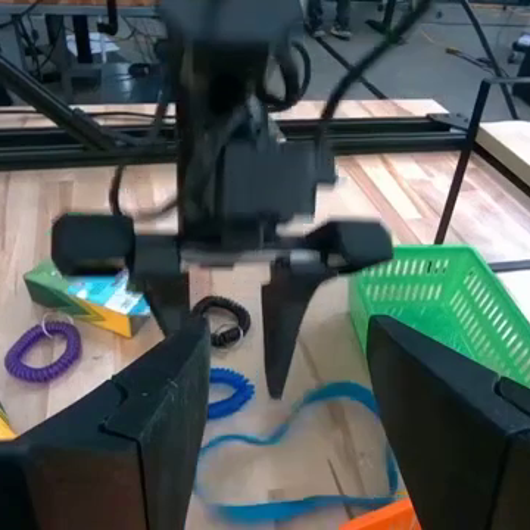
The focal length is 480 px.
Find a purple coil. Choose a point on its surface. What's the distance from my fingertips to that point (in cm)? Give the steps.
Where the fingertips would meet: at (302, 345), depth ≈ 10.9 cm
Purple coil: at (25, 373), depth ≈ 33.1 cm
Forward = object depth − fingertip depth = 33.1 − 10.9 = 22.2 cm
Right of the fingertips ≈ -17.0 cm
Down from the fingertips ≈ 5.8 cm
Straight-line distance = √(forward² + right² + down²) = √(22.2² + (-17.0)² + 5.8²) = 28.6 cm
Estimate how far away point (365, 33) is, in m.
3.897
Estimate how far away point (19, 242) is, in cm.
45.1
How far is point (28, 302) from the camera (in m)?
0.391
